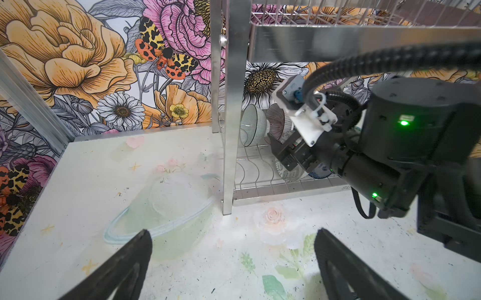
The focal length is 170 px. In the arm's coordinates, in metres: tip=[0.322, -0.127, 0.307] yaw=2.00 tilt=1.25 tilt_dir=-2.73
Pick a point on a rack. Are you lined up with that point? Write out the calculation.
Rack: pixel (319, 30)
Where the gripper would land if lowered straight down: (223, 298)
Gap right in the picture ≈ 0.076 m
Gap up in the picture ≈ 0.145 m
Picture right, in the arm's axes = (cos(yaw), sin(yaw)) = (cos(2.00), sin(2.00)) = (-0.416, 0.909)
Picture up, in the arm's axes = (-sin(yaw), cos(yaw)) = (-0.909, -0.416)
Move = gap right × picture right + gap up × picture up = 0.076 × (-0.416, 0.909) + 0.145 × (-0.909, -0.416) = (-0.163, 0.009) m
Goal = tip + move = (0.322, -0.127) + (-0.163, 0.009) = (0.159, -0.118) m
Length of the move = √((-0.163)² + 0.009²) = 0.163 m
Lined up (within 0.02 m)? 0.163 ≥ 0.02, so no
